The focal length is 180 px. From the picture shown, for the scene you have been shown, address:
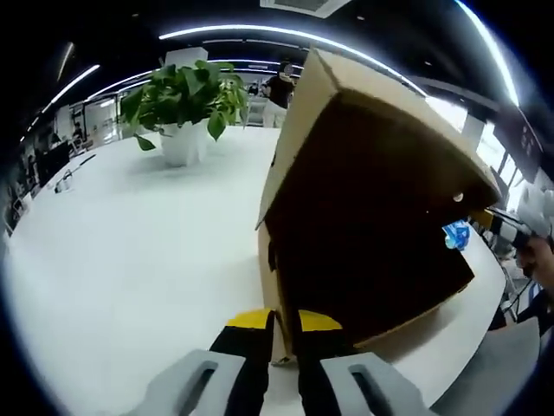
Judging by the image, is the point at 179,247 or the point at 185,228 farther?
the point at 185,228

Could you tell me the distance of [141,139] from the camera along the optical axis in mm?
363

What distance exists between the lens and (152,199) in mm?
302

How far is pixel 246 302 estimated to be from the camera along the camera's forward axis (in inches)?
7.61

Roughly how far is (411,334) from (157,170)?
0.645 meters

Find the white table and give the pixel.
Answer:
(121, 251)

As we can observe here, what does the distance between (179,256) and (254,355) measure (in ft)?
0.690

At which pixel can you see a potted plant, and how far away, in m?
(183, 91), 0.258 m

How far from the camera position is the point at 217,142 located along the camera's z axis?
23.97 inches

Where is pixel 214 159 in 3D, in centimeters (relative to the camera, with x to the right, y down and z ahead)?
(-20.5, -18.7, 47.6)

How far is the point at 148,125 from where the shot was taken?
293mm

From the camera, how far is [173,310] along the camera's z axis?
6.43 inches

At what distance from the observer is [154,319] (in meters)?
0.147

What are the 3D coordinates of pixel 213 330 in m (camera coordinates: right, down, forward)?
(-0.076, 0.112, 0.159)

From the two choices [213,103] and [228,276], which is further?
[213,103]

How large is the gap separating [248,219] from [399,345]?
0.984 ft

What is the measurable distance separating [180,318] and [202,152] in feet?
1.438

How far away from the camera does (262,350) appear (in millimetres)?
65

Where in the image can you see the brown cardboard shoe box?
[372, 199]

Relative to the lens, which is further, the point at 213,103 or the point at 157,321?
the point at 213,103
